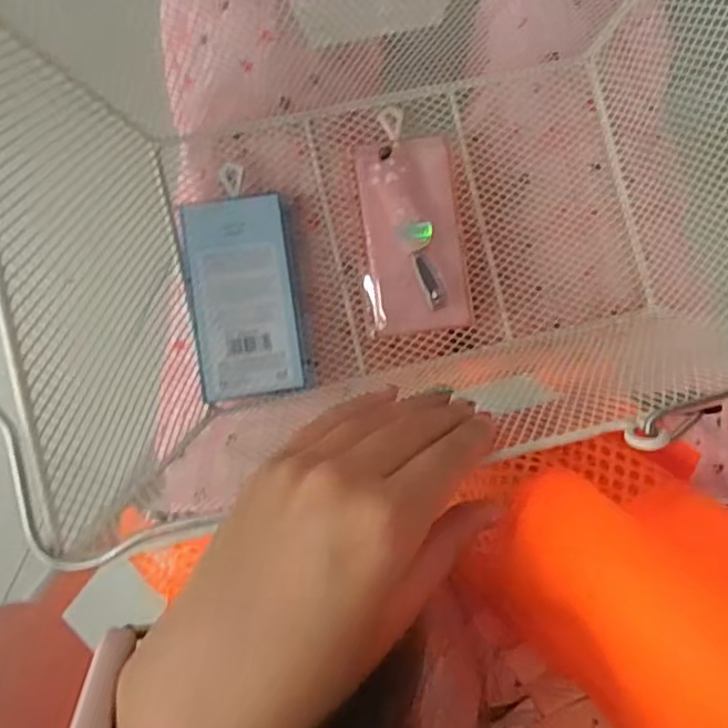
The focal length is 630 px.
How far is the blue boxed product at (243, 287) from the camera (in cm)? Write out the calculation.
Edge pixels: (230, 197), (257, 397)
Real size ≈ 12.5 cm
Apparent size = sqrt((257 - 230)^2 + (397 - 197)^2) = 202 px
Depth = focal length * real size / apparent size = 630 * 12.5 / 202 = 39.0 cm
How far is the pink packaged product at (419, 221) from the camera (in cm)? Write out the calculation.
Edge pixels: (392, 107), (422, 332)
Real size ≈ 14.5 cm
Apparent size = sqrt((422 - 392)^2 + (332 - 107)^2) = 227 px
Depth = focal length * real size / apparent size = 630 * 14.5 / 227 = 40.2 cm
